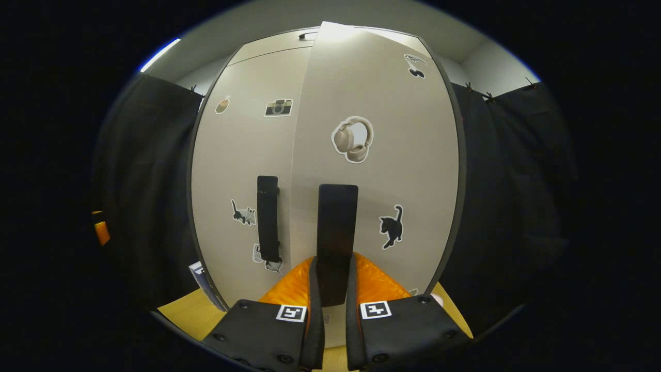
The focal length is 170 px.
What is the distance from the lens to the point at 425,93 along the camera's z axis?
151 mm

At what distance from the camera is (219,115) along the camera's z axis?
0.165m

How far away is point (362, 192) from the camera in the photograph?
0.156 meters

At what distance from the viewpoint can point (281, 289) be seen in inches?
3.50

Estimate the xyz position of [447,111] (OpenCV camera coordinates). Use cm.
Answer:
(15.2, -11.6, 15.5)

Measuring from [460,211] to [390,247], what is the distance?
11.6cm

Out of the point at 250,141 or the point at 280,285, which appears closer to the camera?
the point at 280,285

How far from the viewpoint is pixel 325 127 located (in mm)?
143

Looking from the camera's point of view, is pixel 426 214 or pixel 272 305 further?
pixel 426 214

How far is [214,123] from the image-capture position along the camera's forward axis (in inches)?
6.54

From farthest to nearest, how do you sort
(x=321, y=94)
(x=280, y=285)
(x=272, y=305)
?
(x=321, y=94)
(x=280, y=285)
(x=272, y=305)

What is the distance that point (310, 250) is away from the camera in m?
0.148

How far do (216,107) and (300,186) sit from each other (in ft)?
0.611

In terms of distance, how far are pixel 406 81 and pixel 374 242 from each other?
21.9cm

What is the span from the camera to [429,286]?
0.603 feet

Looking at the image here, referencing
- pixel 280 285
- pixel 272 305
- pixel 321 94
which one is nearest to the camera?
pixel 272 305

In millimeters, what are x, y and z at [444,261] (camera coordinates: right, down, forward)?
(166, 119, 180)

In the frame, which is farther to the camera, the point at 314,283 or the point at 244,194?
the point at 244,194

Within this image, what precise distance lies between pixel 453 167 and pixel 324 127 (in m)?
0.164

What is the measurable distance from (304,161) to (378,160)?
7.1 cm

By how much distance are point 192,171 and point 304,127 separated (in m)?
0.180

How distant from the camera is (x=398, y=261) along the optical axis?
17.1 centimetres

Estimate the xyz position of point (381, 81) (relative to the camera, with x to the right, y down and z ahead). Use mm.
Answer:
(56, -139, 144)
